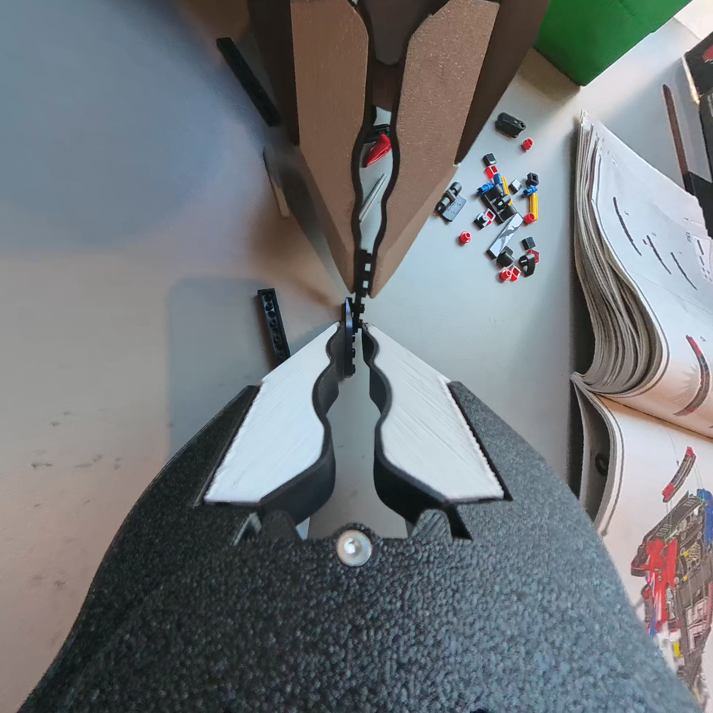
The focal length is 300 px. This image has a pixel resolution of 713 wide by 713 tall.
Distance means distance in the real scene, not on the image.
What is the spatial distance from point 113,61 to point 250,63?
0.064 metres

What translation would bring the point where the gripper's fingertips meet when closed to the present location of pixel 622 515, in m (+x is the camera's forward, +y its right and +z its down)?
(0.022, 0.156, 0.107)

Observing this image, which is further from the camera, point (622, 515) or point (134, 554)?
point (622, 515)

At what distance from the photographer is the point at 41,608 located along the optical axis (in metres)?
0.098

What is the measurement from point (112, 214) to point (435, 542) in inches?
6.55

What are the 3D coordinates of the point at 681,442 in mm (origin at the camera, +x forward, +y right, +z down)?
(202, 220, 58)

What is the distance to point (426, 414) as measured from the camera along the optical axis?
0.085 meters

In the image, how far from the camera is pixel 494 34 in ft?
0.302

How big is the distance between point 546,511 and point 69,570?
0.149 metres

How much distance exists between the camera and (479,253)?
201 mm

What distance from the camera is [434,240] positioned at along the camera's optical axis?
189 mm

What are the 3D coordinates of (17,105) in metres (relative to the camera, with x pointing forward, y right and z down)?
(0.121, -0.137, -0.101)

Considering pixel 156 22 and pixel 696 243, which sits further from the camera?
pixel 696 243

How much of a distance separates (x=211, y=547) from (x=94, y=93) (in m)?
0.191

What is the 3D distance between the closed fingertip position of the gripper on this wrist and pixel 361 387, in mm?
30

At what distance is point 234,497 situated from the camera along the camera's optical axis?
2.50 inches

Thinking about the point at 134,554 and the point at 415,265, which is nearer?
the point at 134,554

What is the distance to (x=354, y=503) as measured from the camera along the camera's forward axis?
0.142 m

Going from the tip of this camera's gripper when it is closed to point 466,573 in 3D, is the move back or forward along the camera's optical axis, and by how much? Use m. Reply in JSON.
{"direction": "back", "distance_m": 0.104}

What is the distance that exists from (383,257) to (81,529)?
0.500 feet

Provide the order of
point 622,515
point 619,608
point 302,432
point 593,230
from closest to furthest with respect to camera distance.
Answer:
point 619,608 → point 302,432 → point 622,515 → point 593,230

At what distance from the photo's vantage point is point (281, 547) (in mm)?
52

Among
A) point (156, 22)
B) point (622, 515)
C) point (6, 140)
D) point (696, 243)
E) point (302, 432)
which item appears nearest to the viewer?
point (302, 432)

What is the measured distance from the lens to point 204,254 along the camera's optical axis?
137 mm

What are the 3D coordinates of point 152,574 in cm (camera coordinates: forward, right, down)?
(5.1, -3.5, 3.7)

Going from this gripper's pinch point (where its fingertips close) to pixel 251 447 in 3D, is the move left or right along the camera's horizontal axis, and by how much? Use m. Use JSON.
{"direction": "left", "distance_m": 0.026}

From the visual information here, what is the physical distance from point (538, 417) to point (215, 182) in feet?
0.752
